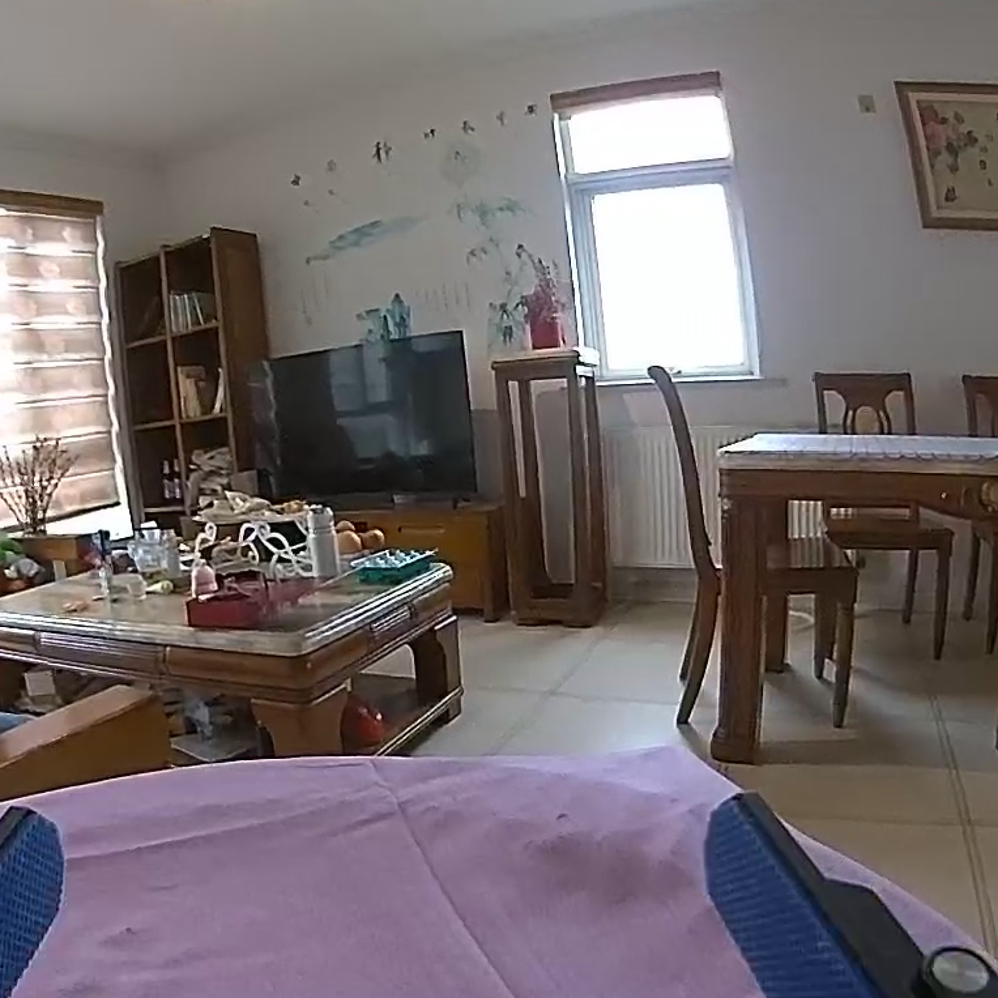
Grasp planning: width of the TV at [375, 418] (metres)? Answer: Roughly 0.75 m
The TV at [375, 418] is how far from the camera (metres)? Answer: Roughly 3.71 m
